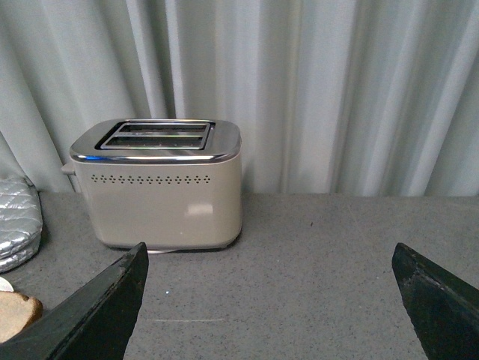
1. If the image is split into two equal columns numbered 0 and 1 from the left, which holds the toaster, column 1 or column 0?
column 0
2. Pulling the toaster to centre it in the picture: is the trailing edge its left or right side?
left
